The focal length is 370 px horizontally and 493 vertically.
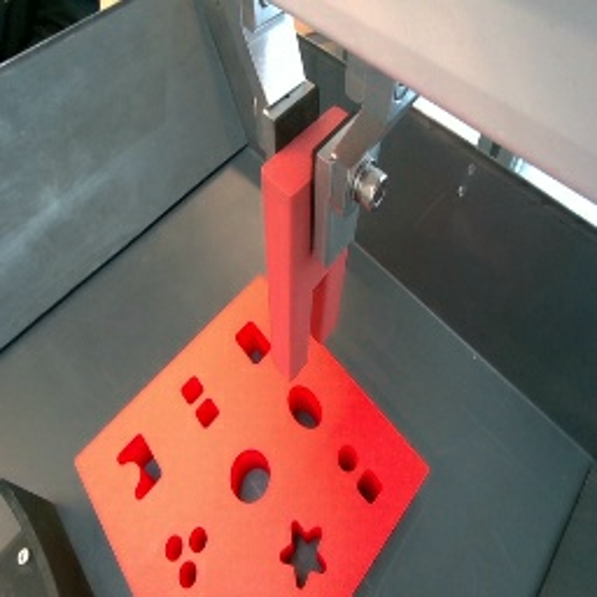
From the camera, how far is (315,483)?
1.041 ft

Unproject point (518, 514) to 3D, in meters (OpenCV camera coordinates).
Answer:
(0.219, 0.156, 0.347)

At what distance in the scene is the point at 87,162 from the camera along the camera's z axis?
0.47 m

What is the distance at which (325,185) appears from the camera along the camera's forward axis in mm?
117

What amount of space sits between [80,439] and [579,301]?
0.50 metres

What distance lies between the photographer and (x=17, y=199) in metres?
0.44

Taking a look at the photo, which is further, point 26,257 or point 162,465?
point 26,257

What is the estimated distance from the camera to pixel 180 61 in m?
0.53

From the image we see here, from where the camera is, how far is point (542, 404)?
384 mm

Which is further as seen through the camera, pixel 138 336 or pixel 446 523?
pixel 138 336

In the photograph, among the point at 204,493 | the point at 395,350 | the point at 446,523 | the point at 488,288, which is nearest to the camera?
the point at 204,493

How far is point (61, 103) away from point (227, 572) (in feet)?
1.51

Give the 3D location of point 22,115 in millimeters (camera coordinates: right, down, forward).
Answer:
(-329, -167, 439)

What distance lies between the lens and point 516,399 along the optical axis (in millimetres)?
394

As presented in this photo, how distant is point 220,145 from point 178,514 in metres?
0.40

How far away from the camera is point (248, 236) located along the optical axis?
505 millimetres

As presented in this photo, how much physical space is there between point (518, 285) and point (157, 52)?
51.1 centimetres

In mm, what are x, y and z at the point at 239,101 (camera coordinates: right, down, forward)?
(-82, -229, 562)

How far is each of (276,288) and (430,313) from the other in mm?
340

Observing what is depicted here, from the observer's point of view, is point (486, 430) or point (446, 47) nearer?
point (446, 47)

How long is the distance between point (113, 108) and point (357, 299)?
38.0 cm

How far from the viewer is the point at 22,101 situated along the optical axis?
0.44 meters

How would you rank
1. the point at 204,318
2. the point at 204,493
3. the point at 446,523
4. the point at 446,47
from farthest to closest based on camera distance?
the point at 204,318 → the point at 446,523 → the point at 204,493 → the point at 446,47
